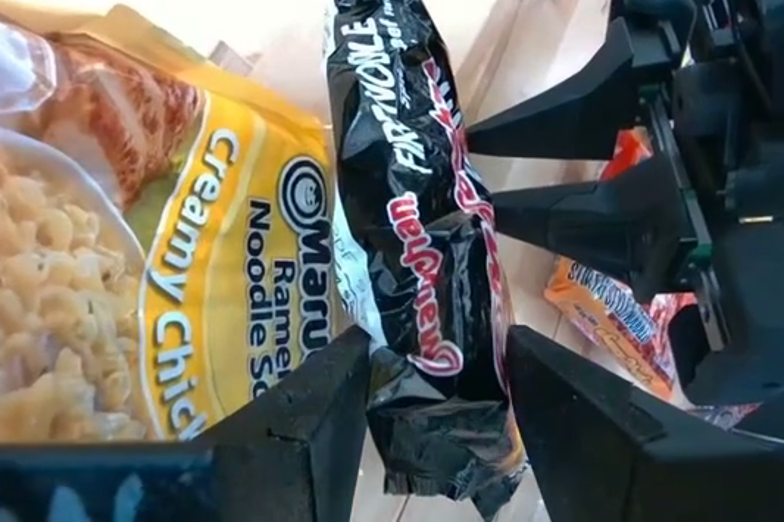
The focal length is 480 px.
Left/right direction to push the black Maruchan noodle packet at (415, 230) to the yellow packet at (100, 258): left.
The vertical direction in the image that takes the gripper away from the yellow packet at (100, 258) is down.
